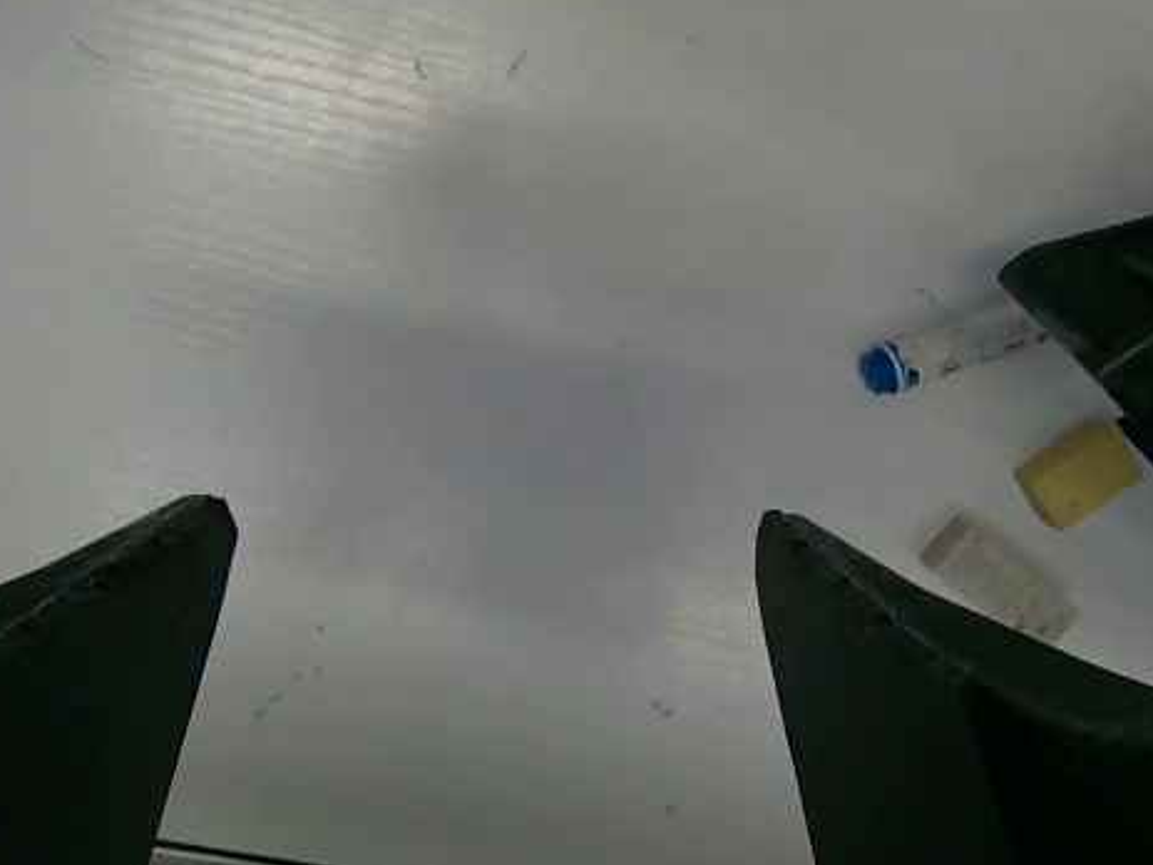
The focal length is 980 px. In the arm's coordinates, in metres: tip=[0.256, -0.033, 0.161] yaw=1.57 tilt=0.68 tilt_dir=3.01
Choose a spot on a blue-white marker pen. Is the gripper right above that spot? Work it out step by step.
Blue-white marker pen: pixel (905, 364)
Spot straight below the gripper: (455, 367)
Gap right in the picture ~ 0.135 m
Gap up in the picture ~ 0.002 m
Picture right, in the arm's axes = (cos(yaw), sin(yaw)) = (cos(1.57), sin(1.57)) = (0.001, 1.000)
Picture up, in the arm's axes = (-sin(yaw), cos(yaw)) = (-1.000, 0.001)
Move = gap right * picture right + gap up * picture up = 0.135 * (0.001, 1.000) + 0.002 * (-1.000, 0.001) = (-0.002, 0.135) m
Target = tip + move = (0.256, -0.033) + (-0.002, 0.135) = (0.254, 0.102) m
Length of the move = sqrt((-0.002)**2 + 0.135**2) = 0.135 m
Lined up (within 0.02 m)? 0.135 >= 0.02, so no
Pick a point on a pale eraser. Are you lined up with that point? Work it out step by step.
Pale eraser: pixel (982, 567)
Spot straight below the gripper: (455, 367)
Gap right in the picture ~ 0.170 m
Gap up in the picture ~ -0.066 m
Picture right, in the arm's axes = (cos(yaw), sin(yaw)) = (cos(1.57), sin(1.57)) = (0.001, 1.000)
Picture up, in the arm's axes = (-sin(yaw), cos(yaw)) = (-1.000, 0.001)
Move = gap right * picture right + gap up * picture up = 0.170 * (0.001, 1.000) + (-0.066) * (-1.000, 0.001) = (0.066, 0.170) m
Target = tip + move = (0.256, -0.033) + (0.066, 0.170) = (0.322, 0.137) m
Length of the move = sqrt(0.066**2 + 0.170**2) = 0.182 m
Lined up (within 0.02 m)? 0.182 >= 0.02, so no
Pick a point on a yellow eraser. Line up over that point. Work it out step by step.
Yellow eraser: pixel (1077, 475)
Spot straight below the gripper: (455, 367)
Gap right in the picture ~ 0.198 m
Gap up in the picture ~ -0.035 m
Picture right, in the arm's axes = (cos(yaw), sin(yaw)) = (cos(1.57), sin(1.57)) = (0.001, 1.000)
Picture up, in the arm's axes = (-sin(yaw), cos(yaw)) = (-1.000, 0.001)
Move = gap right * picture right + gap up * picture up = 0.198 * (0.001, 1.000) + (-0.035) * (-1.000, 0.001) = (0.035, 0.198) m
Target = tip + move = (0.256, -0.033) + (0.035, 0.198) = (0.291, 0.165) m
Length of the move = sqrt(0.035**2 + 0.198**2) = 0.201 m
Lined up already (within 0.02 m)? 0.201 >= 0.02, so no
